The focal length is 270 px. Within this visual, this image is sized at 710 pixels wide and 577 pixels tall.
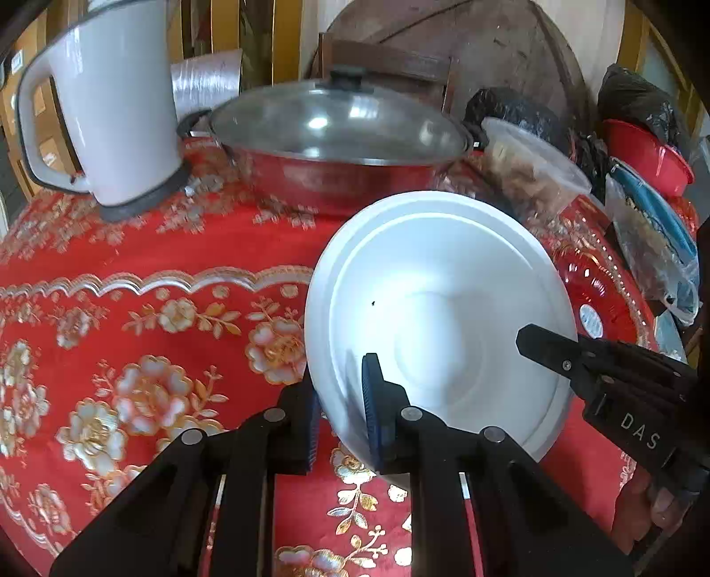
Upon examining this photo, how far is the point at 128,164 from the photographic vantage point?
199 mm

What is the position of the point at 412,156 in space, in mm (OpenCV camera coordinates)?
(80, -153, 278)

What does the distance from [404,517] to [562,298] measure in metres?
0.158

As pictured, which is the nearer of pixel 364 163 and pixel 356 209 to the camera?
pixel 364 163

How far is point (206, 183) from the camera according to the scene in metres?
0.274

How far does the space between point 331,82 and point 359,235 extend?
19.0 cm

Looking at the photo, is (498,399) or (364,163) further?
(364,163)

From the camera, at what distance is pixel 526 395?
12.3 cm

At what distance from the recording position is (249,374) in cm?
15.8

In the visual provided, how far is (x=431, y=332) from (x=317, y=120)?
0.285 meters

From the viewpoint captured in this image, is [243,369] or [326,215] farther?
[326,215]

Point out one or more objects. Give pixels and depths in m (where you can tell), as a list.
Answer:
- glass lid [337, 133]
- red flowered tablecloth [132, 266]: 0.197 m
- white plate [443, 320]: 0.168 m
- white kettle [116, 111]
- red bowl [648, 155]

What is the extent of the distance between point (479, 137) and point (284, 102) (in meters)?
0.235

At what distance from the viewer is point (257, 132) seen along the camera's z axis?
252mm

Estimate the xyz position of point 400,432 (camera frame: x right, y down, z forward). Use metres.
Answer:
(0.018, 0.043, 0.074)

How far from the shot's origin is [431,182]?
221 mm

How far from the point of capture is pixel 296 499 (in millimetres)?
117

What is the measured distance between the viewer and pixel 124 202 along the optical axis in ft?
0.742
